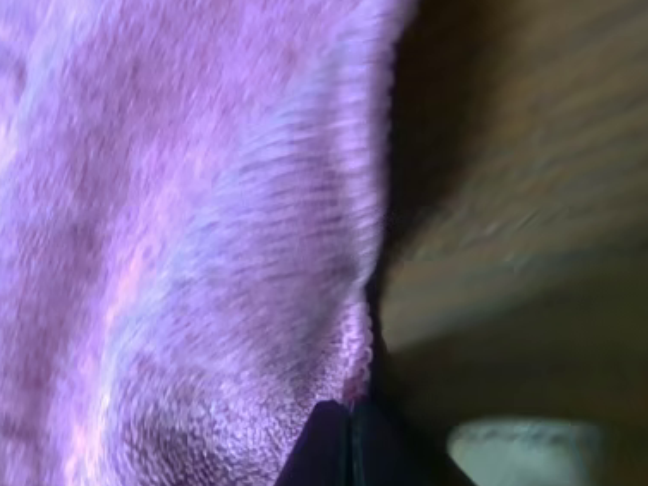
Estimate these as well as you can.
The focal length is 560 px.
straight-line distance point (x=470, y=194) to point (x=140, y=287) (inches)	3
depth at point (x=140, y=287) (inches)	5
camera-to-point (x=183, y=33) distance (inches)	4
distance camera to point (x=470, y=194) (inches)	3
